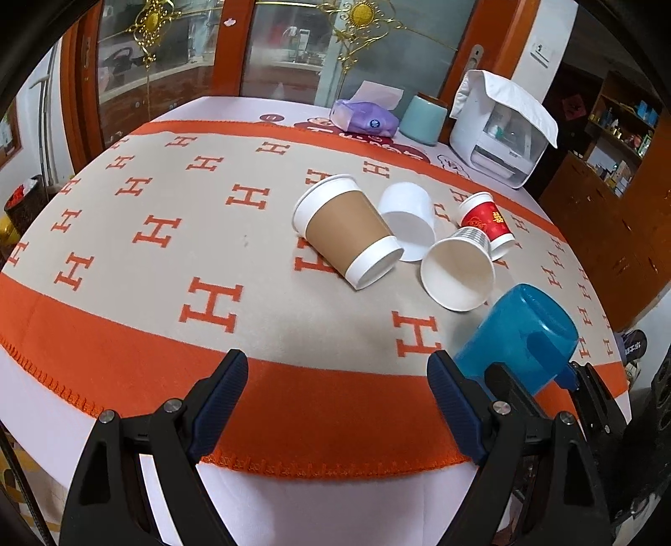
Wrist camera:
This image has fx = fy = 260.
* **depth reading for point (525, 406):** 9.9 centimetres
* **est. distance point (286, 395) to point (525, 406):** 14.7 centimetres
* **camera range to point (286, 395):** 15.8 centimetres
